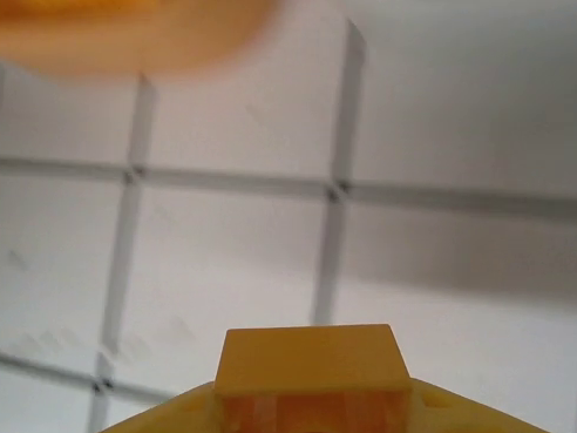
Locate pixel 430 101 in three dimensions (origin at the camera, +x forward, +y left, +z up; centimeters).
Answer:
(18.5, -5.7, 4.6)

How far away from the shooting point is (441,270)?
174mm

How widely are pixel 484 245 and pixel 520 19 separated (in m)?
0.077

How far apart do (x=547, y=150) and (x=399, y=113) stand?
2.24 inches

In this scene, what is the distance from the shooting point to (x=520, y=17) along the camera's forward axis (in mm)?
141

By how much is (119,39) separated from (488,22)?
127 mm

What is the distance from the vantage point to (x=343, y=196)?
19.0 cm

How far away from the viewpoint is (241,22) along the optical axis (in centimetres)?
19.1

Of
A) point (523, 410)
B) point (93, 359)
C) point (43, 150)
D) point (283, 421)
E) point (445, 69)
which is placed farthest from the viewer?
point (43, 150)

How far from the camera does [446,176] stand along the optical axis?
0.179 m

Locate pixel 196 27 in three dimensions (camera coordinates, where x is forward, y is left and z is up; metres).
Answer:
(0.176, 0.034, 0.070)

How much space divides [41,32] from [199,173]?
3.11 inches

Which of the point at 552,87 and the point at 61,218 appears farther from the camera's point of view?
the point at 61,218

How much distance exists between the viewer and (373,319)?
179mm

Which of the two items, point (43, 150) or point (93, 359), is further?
point (43, 150)

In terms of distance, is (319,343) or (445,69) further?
(445,69)

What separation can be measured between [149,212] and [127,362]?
2.71 inches

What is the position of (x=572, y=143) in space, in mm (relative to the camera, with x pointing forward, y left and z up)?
(167, -104, 27)

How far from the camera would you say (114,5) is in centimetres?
21.5

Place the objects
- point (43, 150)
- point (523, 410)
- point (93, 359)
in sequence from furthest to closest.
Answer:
point (43, 150) > point (93, 359) > point (523, 410)

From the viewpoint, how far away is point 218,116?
0.696 ft

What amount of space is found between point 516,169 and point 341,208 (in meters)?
0.068

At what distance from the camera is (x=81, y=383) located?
0.706 ft
